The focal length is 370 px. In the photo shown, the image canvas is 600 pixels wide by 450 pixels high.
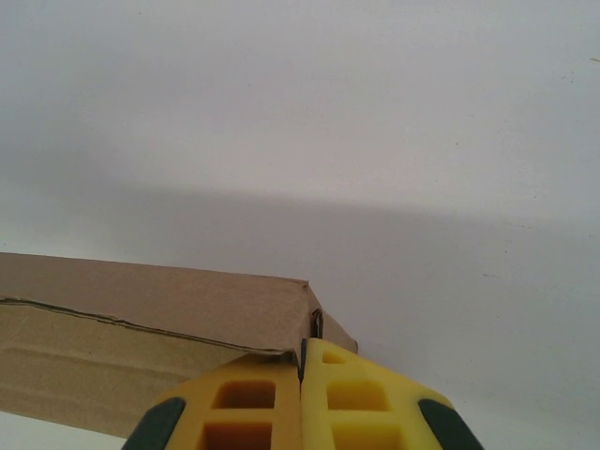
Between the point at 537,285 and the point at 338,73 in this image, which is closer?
the point at 537,285

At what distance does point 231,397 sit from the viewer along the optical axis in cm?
7.2

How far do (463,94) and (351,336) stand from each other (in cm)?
17.5

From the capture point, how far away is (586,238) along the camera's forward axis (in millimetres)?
191

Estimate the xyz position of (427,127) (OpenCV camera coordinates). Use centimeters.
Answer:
(8.3, -6.3, 23.9)

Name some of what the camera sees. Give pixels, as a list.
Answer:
- box [142,300]

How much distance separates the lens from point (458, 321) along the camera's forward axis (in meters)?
0.189

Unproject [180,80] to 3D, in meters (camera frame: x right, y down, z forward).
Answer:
(-0.105, -0.124, 0.314)

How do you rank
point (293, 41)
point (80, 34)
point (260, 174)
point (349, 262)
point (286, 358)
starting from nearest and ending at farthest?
point (286, 358) → point (349, 262) → point (260, 174) → point (293, 41) → point (80, 34)

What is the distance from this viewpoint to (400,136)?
24.2 cm

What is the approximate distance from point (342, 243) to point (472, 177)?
8.7cm

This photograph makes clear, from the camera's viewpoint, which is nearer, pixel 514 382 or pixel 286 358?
pixel 286 358

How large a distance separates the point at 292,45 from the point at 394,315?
0.751ft

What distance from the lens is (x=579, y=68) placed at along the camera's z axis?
0.232 metres

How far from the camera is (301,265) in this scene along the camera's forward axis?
220mm

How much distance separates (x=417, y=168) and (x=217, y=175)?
5.38 inches

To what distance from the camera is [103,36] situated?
1.207 ft

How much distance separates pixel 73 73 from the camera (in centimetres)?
35.4
